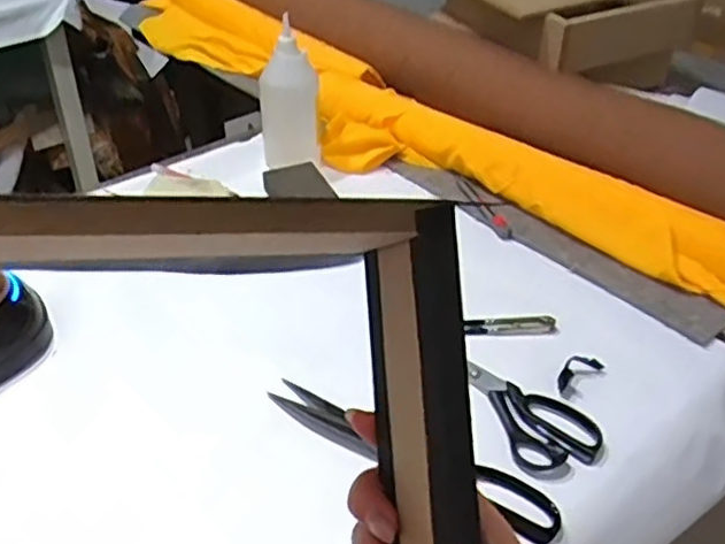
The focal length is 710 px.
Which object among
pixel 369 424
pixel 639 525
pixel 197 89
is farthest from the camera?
pixel 197 89

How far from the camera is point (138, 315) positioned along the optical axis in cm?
68.9

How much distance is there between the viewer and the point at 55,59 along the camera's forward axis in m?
1.702

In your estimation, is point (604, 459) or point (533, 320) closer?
point (604, 459)

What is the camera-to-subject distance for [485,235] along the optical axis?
0.855 meters

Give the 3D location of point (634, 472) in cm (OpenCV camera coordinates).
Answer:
(22.3, 16.4, 59.6)

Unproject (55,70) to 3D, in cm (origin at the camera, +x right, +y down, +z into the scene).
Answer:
(-75.1, -49.3, 171.9)

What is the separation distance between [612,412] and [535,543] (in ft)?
0.484

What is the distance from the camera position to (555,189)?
82.9cm

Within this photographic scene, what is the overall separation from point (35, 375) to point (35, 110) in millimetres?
1580

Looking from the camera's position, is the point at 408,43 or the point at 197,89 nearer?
the point at 408,43

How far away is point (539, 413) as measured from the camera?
0.621 meters

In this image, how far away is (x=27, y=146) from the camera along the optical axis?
6.139 ft

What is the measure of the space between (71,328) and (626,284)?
22.32 inches

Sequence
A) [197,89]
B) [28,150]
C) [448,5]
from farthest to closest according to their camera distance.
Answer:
[28,150], [197,89], [448,5]

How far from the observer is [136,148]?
6.875 feet

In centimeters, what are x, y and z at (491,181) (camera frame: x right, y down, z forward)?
(16.0, -11.3, 89.7)

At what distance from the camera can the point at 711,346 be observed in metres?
0.706

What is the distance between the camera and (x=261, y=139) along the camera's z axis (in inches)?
38.56

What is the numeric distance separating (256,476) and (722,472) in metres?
0.407

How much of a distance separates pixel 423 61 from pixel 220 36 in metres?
0.431

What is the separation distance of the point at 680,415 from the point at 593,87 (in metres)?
0.445

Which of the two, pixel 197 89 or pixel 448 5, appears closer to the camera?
pixel 448 5
